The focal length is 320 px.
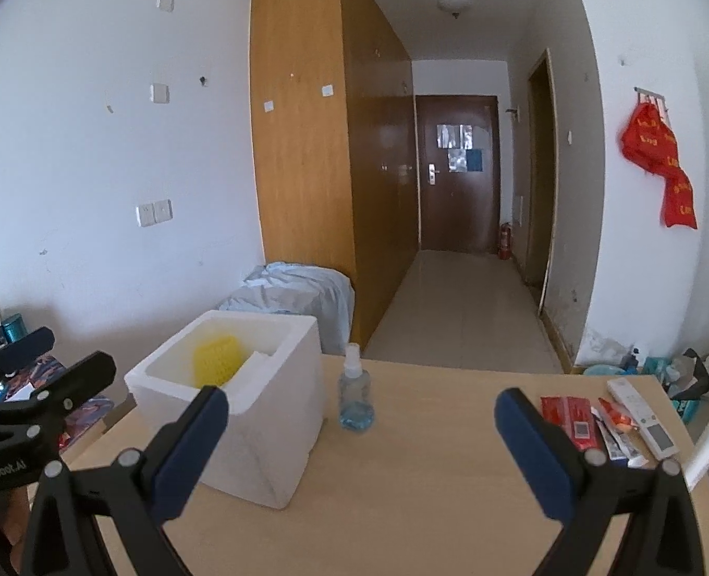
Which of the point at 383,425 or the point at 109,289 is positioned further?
the point at 109,289

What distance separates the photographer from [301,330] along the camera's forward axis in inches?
13.73

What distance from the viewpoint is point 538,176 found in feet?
7.610

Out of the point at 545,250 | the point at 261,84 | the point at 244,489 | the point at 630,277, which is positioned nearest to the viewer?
the point at 244,489

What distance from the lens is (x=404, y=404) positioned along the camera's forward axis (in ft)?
1.458

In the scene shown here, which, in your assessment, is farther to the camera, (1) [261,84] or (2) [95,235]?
(1) [261,84]

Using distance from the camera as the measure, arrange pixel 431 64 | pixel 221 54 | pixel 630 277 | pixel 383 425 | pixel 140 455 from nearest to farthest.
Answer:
pixel 140 455, pixel 383 425, pixel 630 277, pixel 221 54, pixel 431 64

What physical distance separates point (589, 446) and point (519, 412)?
0.336 m

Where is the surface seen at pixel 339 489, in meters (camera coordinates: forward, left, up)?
(0.313, 0.019, -0.229)

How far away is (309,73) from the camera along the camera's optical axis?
139.6 centimetres

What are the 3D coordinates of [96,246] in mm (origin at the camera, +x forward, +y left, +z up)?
(843, 908, 152)

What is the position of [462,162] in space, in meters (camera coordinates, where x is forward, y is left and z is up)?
(3.488, -1.293, 1.516)

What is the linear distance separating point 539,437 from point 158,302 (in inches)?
54.42

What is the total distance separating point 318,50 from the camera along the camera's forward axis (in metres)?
1.330

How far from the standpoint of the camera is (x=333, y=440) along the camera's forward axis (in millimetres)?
387

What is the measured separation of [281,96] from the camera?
1483mm

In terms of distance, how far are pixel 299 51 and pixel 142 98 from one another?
0.879 metres

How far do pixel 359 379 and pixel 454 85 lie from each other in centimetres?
396.7

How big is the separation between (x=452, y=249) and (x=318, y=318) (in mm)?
2877

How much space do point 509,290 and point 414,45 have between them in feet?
9.109

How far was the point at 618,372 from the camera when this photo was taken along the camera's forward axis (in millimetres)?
1209

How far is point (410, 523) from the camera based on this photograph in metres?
0.261
